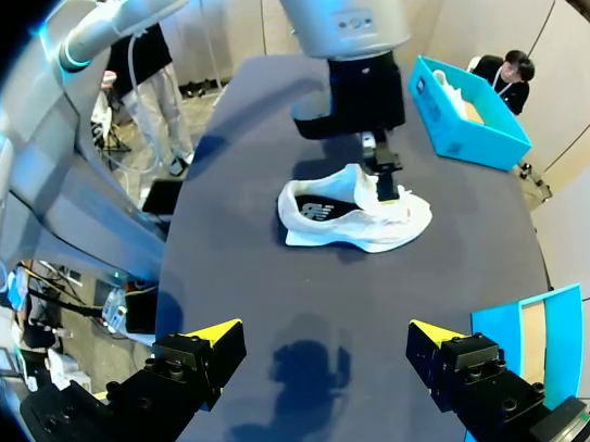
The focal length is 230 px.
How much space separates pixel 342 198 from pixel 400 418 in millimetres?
432

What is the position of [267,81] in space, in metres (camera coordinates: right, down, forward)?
(-0.110, -0.486, 0.693)

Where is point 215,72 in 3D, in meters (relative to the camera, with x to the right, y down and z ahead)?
(-0.812, -1.440, 1.783)

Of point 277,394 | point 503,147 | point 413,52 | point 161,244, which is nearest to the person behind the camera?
point 277,394

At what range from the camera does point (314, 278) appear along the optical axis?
15.64 inches

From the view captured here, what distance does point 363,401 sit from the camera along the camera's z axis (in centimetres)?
29.0

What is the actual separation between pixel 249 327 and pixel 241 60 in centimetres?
231.9

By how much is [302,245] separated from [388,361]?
265mm

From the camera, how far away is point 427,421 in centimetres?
24.7

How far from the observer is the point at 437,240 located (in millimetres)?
408

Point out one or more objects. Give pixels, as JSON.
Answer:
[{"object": "shoe", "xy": [344, 212]}]

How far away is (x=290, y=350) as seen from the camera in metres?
0.345

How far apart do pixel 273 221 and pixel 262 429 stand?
405 millimetres

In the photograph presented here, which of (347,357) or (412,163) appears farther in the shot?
(412,163)

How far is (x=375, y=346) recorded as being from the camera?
333 millimetres

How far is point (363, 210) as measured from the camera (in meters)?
0.330

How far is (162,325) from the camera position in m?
0.374

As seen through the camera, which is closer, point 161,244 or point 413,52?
point 161,244
